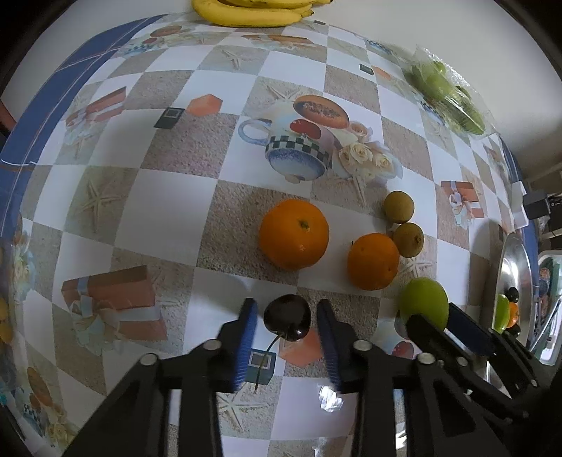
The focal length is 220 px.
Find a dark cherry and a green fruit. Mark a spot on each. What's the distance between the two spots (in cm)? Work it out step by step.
Dark cherry: pixel (287, 315), depth: about 11.7 cm
Green fruit: pixel (422, 295), depth: about 12.3 cm
Difference across the image: about 9.2 cm
Depth difference = 12.3 - 11.7 = 0.6 cm
Straight-line distance = sqrt(difference across the image^2 + depth difference^2) = sqrt(9.2^2 + 0.6^2) = 9.2 cm
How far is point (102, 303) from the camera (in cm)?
11.0
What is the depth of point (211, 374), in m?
0.063
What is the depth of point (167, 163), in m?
0.135
